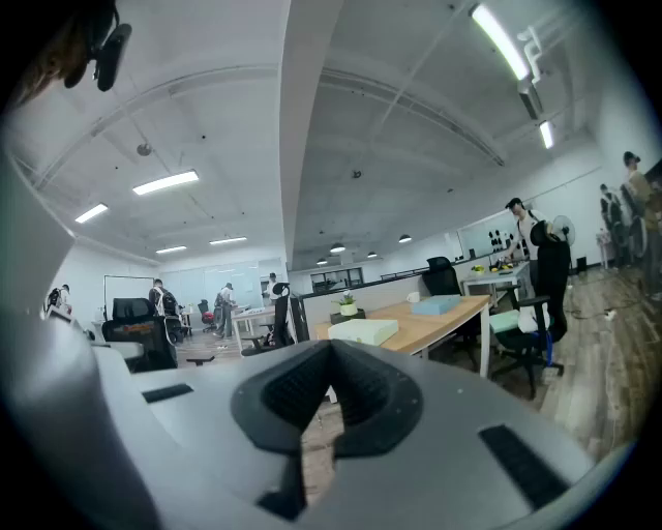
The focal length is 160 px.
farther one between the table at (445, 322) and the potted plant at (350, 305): the potted plant
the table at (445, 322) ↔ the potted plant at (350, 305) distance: 0.63 meters
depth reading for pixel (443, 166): 3.23 meters
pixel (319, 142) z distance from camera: 2.44 meters
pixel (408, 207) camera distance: 5.33 meters
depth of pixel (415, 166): 3.27 meters
